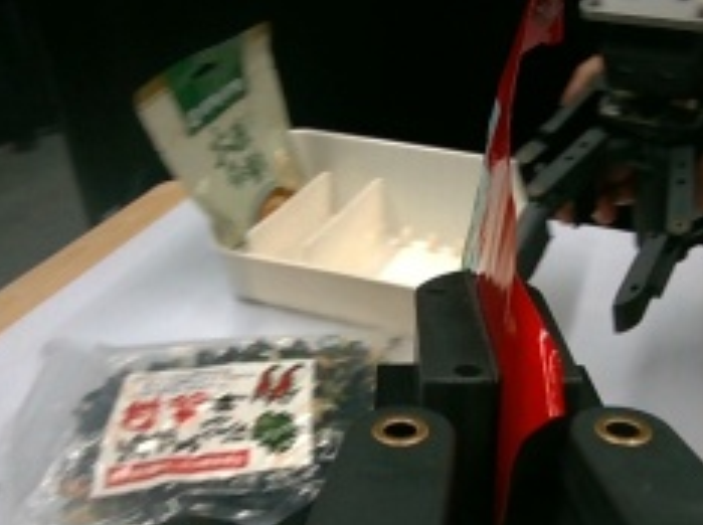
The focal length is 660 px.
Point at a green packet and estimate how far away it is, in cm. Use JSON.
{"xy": [212, 104], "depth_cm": 47.0}
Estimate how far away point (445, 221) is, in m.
0.559
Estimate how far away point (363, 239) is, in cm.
55.0
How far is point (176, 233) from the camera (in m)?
0.613
